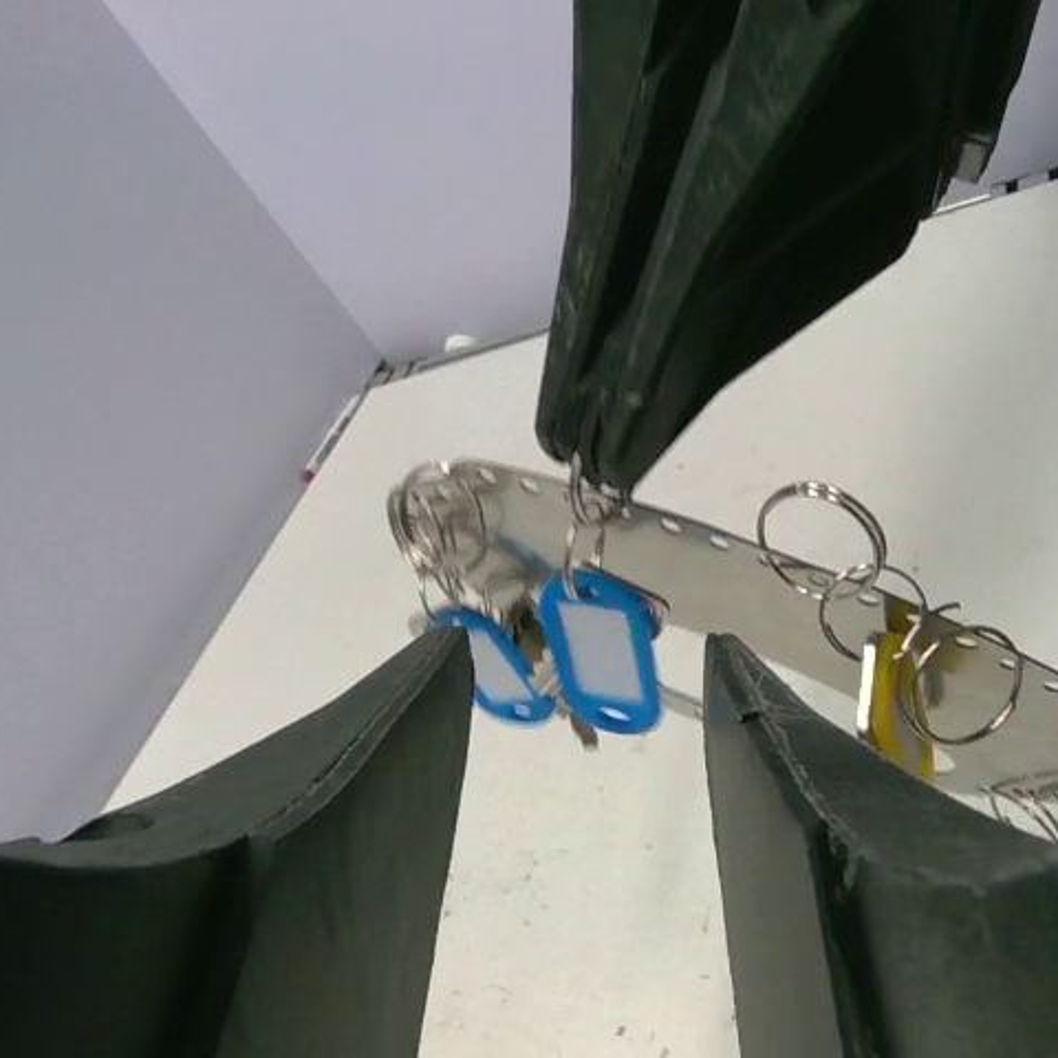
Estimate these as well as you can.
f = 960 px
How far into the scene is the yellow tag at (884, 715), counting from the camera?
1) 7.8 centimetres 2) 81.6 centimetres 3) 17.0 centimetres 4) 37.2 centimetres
3)
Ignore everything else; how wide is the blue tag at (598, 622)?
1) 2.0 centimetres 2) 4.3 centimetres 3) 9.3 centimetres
1)
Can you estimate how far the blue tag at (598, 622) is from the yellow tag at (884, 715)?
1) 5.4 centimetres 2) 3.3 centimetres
1)
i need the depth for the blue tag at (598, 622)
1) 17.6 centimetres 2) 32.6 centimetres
1)
